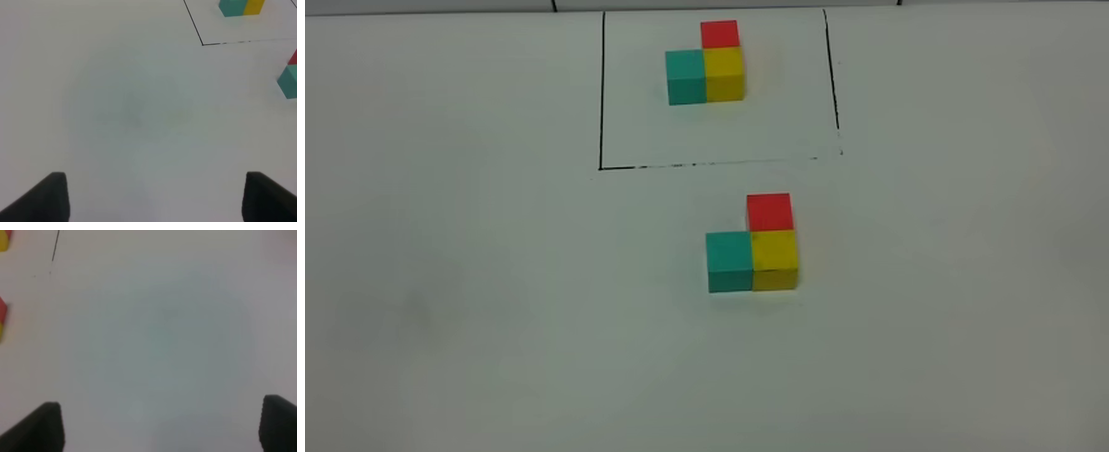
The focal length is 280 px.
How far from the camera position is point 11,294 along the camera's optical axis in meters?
0.493

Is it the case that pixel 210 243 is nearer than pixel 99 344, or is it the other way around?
pixel 99 344

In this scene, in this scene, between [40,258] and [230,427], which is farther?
[40,258]

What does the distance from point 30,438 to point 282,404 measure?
0.291 feet

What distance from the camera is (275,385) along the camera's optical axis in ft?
1.214

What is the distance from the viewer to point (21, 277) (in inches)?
20.39

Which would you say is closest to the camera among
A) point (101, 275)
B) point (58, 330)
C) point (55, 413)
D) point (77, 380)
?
point (55, 413)

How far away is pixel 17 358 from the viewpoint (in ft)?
1.360

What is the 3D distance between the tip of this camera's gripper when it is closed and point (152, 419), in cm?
24.2

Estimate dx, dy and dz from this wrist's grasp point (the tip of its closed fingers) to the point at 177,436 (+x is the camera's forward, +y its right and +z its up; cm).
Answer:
(21.9, 3.0, -8.4)

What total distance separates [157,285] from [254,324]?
172mm

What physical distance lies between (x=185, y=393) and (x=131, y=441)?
0.091 metres

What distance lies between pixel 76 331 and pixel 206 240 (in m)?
0.313

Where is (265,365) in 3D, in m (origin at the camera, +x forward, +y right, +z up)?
(0.388, 0.157, -0.034)

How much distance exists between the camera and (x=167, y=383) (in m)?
0.379

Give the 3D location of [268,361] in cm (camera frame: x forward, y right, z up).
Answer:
(39.1, 16.4, -2.8)

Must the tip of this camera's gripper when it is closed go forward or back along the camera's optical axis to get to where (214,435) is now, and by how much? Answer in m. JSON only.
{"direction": "forward", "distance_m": 0.217}

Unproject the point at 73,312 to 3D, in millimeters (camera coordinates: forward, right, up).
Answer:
(461, -123, 46)

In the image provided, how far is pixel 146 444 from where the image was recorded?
33.5 centimetres

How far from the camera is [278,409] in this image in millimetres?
104

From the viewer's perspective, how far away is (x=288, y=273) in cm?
49.1

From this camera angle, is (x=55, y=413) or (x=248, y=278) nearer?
(x=55, y=413)

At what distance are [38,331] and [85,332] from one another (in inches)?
2.90

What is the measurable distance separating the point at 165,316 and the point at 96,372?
0.459ft

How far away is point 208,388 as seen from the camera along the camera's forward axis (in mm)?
373

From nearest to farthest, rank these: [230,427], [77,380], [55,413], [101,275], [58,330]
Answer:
1. [55,413]
2. [230,427]
3. [77,380]
4. [58,330]
5. [101,275]

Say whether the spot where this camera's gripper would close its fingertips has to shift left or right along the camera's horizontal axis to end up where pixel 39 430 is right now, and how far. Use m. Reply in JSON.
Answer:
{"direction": "left", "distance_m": 0.040}
